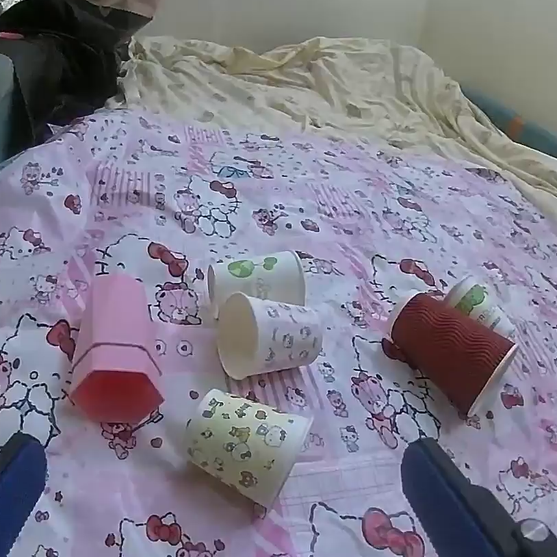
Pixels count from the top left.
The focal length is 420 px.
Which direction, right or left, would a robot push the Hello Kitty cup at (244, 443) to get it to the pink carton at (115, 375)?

Left

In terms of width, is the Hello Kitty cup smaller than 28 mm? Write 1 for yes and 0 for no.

0

